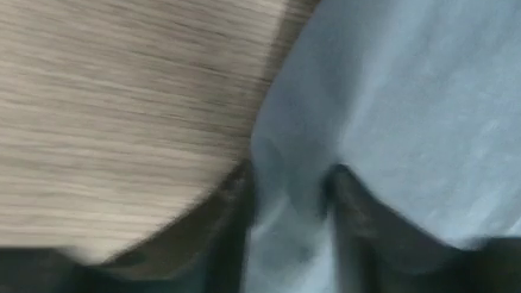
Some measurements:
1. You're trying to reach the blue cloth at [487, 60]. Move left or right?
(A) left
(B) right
(B)
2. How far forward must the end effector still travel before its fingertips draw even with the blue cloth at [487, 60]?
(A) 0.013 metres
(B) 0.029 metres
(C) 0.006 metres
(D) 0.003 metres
(B)
